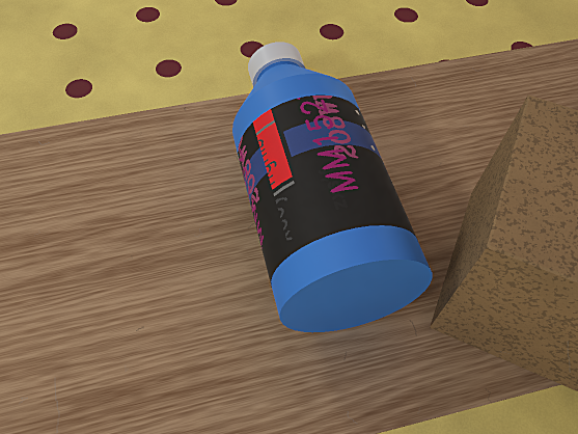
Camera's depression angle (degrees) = 57
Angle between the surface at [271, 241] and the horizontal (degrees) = 69
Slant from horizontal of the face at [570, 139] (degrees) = 0
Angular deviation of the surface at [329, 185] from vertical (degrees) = 83
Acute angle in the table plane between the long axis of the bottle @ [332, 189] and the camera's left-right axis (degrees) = 76
